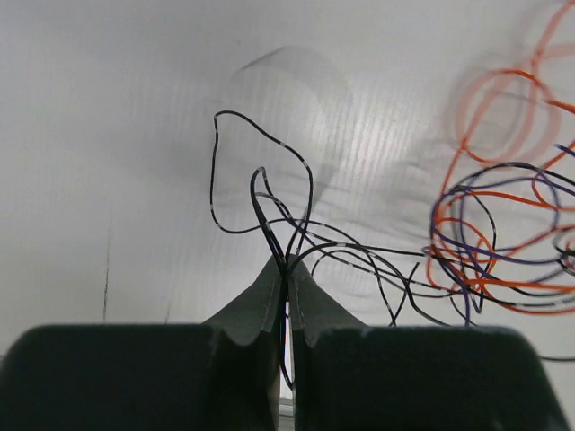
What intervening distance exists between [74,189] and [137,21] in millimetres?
100

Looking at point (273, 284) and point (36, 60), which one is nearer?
point (273, 284)

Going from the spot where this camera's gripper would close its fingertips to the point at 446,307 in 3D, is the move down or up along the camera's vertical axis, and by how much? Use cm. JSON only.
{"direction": "down", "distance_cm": 4.1}

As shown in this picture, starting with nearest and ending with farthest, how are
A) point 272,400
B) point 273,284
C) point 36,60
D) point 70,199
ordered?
1. point 272,400
2. point 273,284
3. point 36,60
4. point 70,199

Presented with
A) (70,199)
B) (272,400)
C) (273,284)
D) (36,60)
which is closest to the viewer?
(272,400)

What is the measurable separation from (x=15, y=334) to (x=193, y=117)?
0.640ft

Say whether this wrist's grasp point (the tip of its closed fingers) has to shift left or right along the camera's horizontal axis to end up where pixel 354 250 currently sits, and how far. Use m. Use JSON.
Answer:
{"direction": "right", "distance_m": 0.050}

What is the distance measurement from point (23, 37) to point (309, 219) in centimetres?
17.9

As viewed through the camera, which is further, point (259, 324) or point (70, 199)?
point (70, 199)

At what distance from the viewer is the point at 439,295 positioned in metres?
0.234

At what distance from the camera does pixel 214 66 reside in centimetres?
18.4

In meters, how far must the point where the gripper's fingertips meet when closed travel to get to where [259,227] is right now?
0.068

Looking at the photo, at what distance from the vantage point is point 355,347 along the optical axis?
1.18 inches

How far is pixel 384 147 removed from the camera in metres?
0.200

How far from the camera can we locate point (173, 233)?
0.706ft

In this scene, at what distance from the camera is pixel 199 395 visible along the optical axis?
2.9 cm

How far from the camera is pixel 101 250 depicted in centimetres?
21.8

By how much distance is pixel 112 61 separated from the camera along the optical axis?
183 mm

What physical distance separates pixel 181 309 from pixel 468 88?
222 millimetres

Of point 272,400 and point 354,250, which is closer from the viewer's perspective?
point 272,400

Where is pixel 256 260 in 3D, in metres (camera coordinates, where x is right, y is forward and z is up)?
(-0.014, 0.223, -0.024)

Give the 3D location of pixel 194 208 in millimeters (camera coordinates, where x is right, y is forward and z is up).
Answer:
(-50, 210, 9)

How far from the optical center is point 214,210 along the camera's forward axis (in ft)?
0.692

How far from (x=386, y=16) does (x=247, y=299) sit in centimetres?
16.7

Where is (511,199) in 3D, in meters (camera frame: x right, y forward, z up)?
(0.147, 0.212, 0.015)

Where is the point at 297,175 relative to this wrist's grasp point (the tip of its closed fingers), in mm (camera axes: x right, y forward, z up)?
(13, 55, 45)

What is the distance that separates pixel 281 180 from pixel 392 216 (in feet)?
0.238
